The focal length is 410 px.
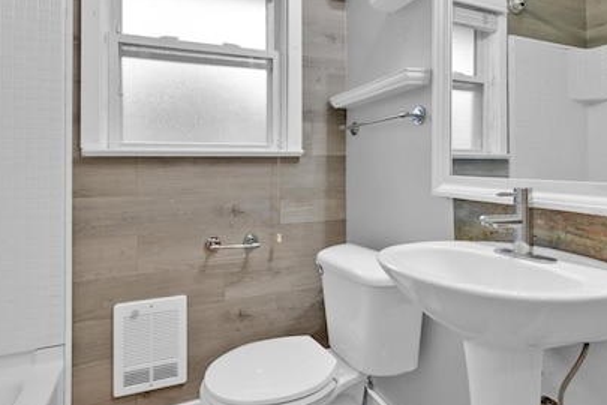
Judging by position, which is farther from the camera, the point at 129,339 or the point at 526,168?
the point at 129,339

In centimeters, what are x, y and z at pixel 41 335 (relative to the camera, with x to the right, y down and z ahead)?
(-92, 46, 149)

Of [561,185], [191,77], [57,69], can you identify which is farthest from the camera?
[191,77]

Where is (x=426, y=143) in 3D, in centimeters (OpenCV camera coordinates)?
(44, -21, 143)

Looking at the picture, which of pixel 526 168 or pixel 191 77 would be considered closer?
pixel 526 168

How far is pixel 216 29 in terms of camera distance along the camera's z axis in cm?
174

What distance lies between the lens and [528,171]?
1.08 metres

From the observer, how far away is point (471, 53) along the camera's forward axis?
1224 millimetres

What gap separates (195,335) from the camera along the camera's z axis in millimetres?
1724

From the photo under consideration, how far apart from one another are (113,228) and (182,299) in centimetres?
38

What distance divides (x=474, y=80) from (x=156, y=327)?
1461 millimetres

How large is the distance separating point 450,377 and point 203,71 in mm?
1499

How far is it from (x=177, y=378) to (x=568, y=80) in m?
1.68

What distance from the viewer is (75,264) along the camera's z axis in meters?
1.55

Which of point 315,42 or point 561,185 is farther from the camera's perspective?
point 315,42

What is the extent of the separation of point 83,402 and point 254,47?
61.8 inches

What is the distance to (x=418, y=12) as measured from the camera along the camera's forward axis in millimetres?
1428

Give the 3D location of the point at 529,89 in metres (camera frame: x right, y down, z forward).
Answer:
(0.61, -0.31, 1.07)

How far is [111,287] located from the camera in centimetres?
160

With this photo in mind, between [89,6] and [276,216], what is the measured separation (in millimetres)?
1091

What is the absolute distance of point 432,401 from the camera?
57.8 inches

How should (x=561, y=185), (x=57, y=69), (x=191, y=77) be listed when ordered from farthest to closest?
(x=191, y=77)
(x=57, y=69)
(x=561, y=185)

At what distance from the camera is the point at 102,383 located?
1613 millimetres
